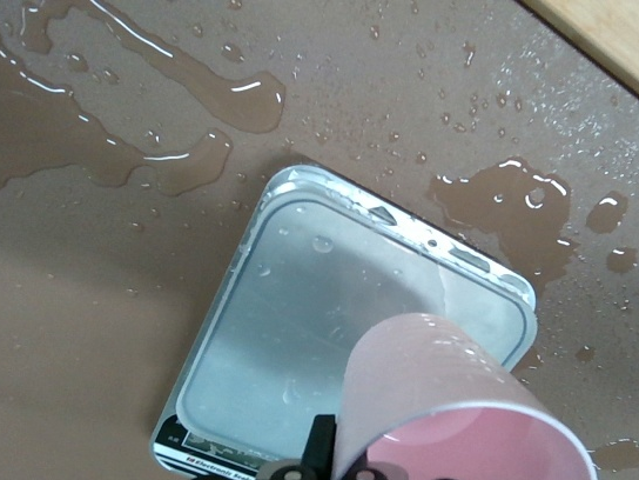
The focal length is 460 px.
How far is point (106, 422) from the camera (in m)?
0.281
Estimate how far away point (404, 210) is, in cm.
23.0
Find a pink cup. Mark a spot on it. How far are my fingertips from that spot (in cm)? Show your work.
Where the fingertips would meet: at (340, 459), depth ~ 16.4 cm
Pink cup: at (434, 408), depth ~ 11.4 cm
Ahead = object depth - fingertip depth = 11.4 - 16.4 = -5.0 cm
Right of the fingertips ~ 2.7 cm
Down from the fingertips ~ -3.2 cm
Distance = sqrt(ahead**2 + right**2 + down**2) = sqrt((-5.0)**2 + 2.7**2 + (-3.2)**2) = 6.5 cm
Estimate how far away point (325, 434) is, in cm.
14.7
